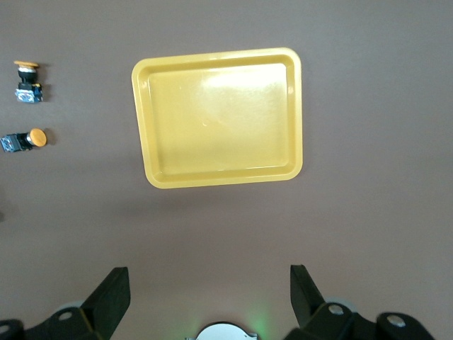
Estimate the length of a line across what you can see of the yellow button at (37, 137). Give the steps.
Physical size ≈ 3.7 cm
Edge pixels: (37, 128), (37, 146)
Size in pixels = 146 − 128 = 18 px
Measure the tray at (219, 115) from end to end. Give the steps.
Physical size ≈ 33.1 cm
Edge pixels: (139, 125), (301, 112)
Size in pixels = √((301 − 139)² + (125 − 112)²) = 163 px
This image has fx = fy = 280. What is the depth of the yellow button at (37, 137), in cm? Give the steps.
Distance from the camera = focal length × physical size ÷ size in pixels = 280 × 3.7 ÷ 18 = 57.6 cm
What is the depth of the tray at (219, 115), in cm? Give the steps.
Distance from the camera = focal length × physical size ÷ size in pixels = 280 × 33.1 ÷ 163 = 56.9 cm
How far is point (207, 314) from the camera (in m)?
0.692
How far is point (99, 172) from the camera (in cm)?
60.9
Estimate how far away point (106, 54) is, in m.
0.550
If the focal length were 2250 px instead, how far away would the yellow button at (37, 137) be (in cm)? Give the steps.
Distance from the camera = focal length × physical size ÷ size in pixels = 2250 × 3.7 ÷ 18 = 462.5 cm
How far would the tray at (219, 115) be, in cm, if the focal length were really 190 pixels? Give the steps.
Distance from the camera = focal length × physical size ÷ size in pixels = 190 × 33.1 ÷ 163 = 38.6 cm
